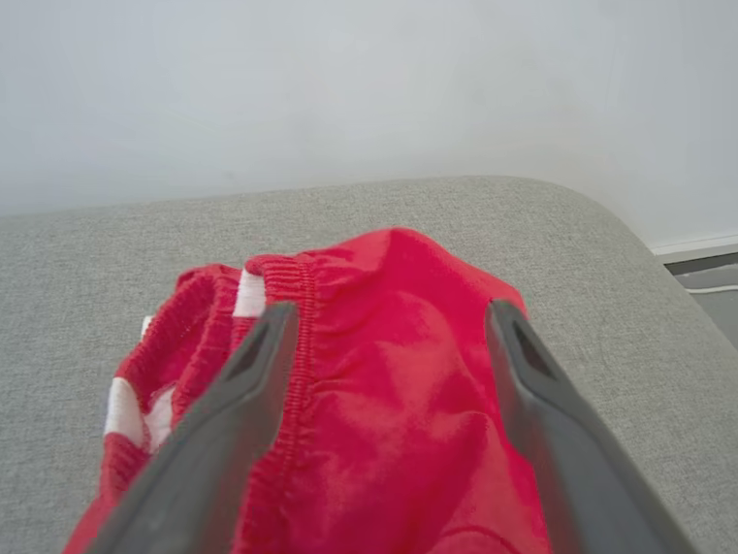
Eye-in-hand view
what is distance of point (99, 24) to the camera Roughly 0.300 metres
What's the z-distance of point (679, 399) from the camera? Roughly 0.211 metres
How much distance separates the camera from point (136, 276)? Roughly 0.222 metres
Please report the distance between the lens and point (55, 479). Roughly 0.163 metres
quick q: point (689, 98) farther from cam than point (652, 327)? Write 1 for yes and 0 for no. 1
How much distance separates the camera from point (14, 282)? Roughly 0.216 metres
